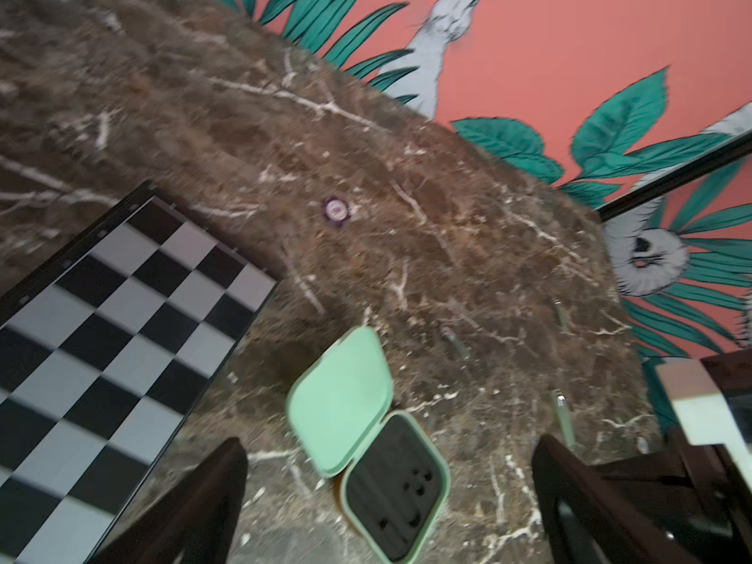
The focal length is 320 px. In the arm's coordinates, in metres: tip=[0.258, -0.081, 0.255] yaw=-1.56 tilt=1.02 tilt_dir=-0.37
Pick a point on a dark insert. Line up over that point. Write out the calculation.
Dark insert: pixel (393, 488)
Spot straight below the gripper: (248, 440)
Offset right in the picture ≈ 0.146 m
Offset up in the picture ≈ -0.043 m
Picture right, in the arm's axes = (cos(yaw), sin(yaw)) = (cos(-1.56), sin(-1.56)) = (0.011, -1.000)
Picture up, in the arm's axes = (-sin(yaw), cos(yaw)) = (1.000, 0.011)
Move = offset right × picture right + offset up × picture up = 0.146 × (0.011, -1.000) + (-0.043) × (1.000, 0.011) = (-0.041, -0.146) m
New position = tip + move = (0.258, -0.081) + (-0.041, -0.146) = (0.217, -0.227) m
Length of the move = √((-0.041)² + (-0.146)²) = 0.152 m
Lined up before the move (within 0.02 m)? 0.152 ≥ 0.02, so no
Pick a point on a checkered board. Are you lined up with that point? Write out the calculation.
Checkered board: pixel (83, 367)
Spot straight below the gripper: (248, 440)
Offset right in the picture ≈ -0.123 m
Offset up in the picture ≈ 0.044 m
Picture right, in the arm's axes = (cos(yaw), sin(yaw)) = (cos(-1.56), sin(-1.56)) = (0.011, -1.000)
Picture up, in the arm's axes = (-sin(yaw), cos(yaw)) = (1.000, 0.011)
Move = offset right × picture right + offset up × picture up = -0.123 × (0.011, -1.000) + 0.044 × (1.000, 0.011) = (0.043, 0.123) m
New position = tip + move = (0.258, -0.081) + (0.043, 0.123) = (0.301, 0.042) m
Length of the move = √(0.043² + 0.123²) = 0.130 m
Lined up (within 0.02 m)? 0.130 ≥ 0.02, so no
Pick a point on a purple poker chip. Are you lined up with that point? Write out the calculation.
Purple poker chip: pixel (337, 214)
Spot straight below the gripper: (248, 440)
Offset right in the picture ≈ 0.064 m
Offset up in the picture ≈ 0.245 m
Picture right, in the arm's axes = (cos(yaw), sin(yaw)) = (cos(-1.56), sin(-1.56)) = (0.011, -1.000)
Picture up, in the arm's axes = (-sin(yaw), cos(yaw)) = (1.000, 0.011)
Move = offset right × picture right + offset up × picture up = 0.064 × (0.011, -1.000) + 0.245 × (1.000, 0.011) = (0.246, -0.061) m
New position = tip + move = (0.258, -0.081) + (0.246, -0.061) = (0.504, -0.142) m
Length of the move = √(0.246² + (-0.061)²) = 0.253 m
Lined up (within 0.02 m)? 0.253 ≥ 0.02, so no
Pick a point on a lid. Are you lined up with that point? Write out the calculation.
Lid: pixel (340, 396)
Spot straight below the gripper: (248, 440)
Offset right in the picture ≈ 0.065 m
Offset up in the picture ≈ 0.034 m
Picture right, in the arm's axes = (cos(yaw), sin(yaw)) = (cos(-1.56), sin(-1.56)) = (0.011, -1.000)
Picture up, in the arm's axes = (-sin(yaw), cos(yaw)) = (1.000, 0.011)
Move = offset right × picture right + offset up × picture up = 0.065 × (0.011, -1.000) + 0.034 × (1.000, 0.011) = (0.035, -0.065) m
New position = tip + move = (0.258, -0.081) + (0.035, -0.065) = (0.293, -0.146) m
Length of the move = √(0.035² + (-0.065)²) = 0.074 m
Lined up (within 0.02 m)? 0.074 ≥ 0.02, so no
